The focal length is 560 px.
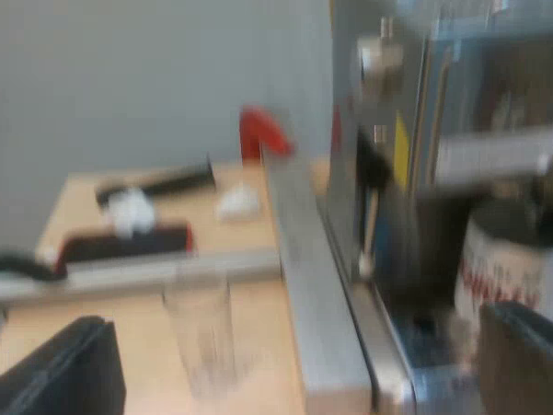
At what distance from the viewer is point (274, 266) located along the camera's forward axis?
57.4 centimetres

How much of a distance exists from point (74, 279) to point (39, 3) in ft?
1.267

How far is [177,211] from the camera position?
709mm

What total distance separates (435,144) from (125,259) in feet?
1.339

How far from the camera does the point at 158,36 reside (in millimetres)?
762

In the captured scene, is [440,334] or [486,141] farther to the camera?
[440,334]

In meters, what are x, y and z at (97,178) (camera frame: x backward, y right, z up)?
(-0.785, -0.250, 0.041)

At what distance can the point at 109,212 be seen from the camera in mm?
671

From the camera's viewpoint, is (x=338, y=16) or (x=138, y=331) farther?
(x=138, y=331)

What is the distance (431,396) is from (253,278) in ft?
0.761

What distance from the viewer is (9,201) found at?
86.9 centimetres

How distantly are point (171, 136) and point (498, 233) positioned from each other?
0.545 m

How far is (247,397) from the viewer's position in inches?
18.40

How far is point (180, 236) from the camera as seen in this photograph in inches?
25.37

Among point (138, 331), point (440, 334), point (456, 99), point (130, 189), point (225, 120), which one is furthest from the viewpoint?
point (225, 120)

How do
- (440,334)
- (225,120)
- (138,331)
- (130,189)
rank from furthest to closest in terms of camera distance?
1. (225,120)
2. (130,189)
3. (138,331)
4. (440,334)

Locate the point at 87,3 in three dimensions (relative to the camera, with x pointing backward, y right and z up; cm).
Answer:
(-73.9, -24.5, 26.5)

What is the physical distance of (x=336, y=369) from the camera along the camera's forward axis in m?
0.431

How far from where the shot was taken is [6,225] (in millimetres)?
892

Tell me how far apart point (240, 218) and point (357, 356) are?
29.0cm

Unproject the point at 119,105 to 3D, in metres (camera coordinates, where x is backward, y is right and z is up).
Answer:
(-0.806, -0.224, 0.146)

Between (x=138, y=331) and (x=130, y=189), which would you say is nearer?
(x=138, y=331)

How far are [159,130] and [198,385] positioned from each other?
1.513 feet
